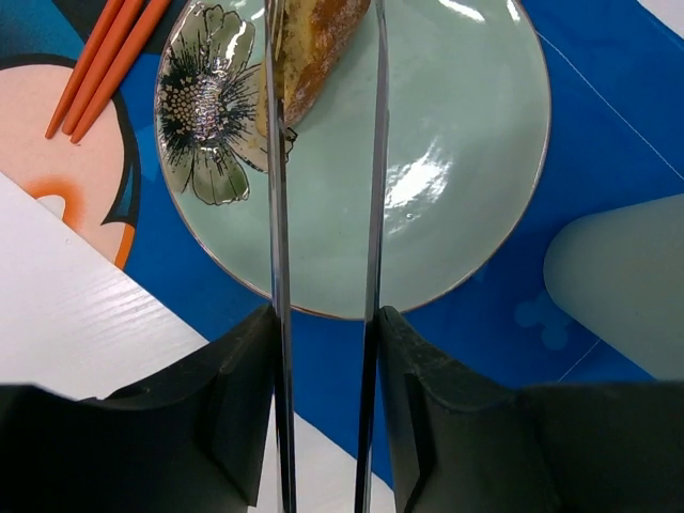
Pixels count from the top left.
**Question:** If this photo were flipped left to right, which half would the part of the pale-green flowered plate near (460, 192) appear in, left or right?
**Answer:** Left

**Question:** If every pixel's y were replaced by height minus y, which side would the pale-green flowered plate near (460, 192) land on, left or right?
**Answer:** Right

